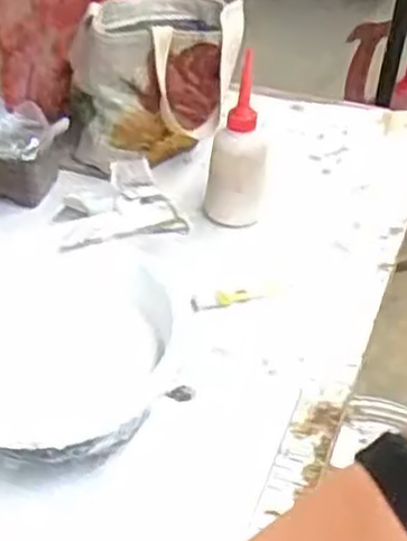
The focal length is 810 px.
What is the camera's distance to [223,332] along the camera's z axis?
738 mm

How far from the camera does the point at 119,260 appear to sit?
2.258ft

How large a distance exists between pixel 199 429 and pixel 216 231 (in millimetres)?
269

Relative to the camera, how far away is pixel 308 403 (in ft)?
2.207

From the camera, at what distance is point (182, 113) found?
0.930 m

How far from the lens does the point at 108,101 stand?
2.915ft

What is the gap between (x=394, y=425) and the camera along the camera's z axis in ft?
3.806

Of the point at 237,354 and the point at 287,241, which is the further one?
the point at 287,241

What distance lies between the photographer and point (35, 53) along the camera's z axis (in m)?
0.911

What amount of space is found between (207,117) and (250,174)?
12.4 centimetres

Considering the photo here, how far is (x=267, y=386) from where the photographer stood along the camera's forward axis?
68.4 cm

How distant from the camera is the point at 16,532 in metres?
0.579

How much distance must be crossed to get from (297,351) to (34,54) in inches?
17.87

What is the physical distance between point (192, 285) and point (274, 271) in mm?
86

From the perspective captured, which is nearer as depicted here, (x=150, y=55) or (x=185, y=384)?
(x=185, y=384)

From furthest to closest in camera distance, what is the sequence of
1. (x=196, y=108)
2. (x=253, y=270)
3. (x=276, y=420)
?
(x=196, y=108), (x=253, y=270), (x=276, y=420)

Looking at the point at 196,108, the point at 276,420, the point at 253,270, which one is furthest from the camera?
the point at 196,108

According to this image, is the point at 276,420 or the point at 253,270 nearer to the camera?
the point at 276,420

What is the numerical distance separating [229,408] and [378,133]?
0.495 m

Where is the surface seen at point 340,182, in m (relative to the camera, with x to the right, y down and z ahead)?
(0.154, -0.097, 0.948)

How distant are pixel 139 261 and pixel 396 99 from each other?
2.038 m

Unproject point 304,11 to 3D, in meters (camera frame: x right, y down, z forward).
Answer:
(0.318, -0.821, 2.743)

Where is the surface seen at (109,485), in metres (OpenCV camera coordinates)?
(-0.073, 0.167, 0.609)
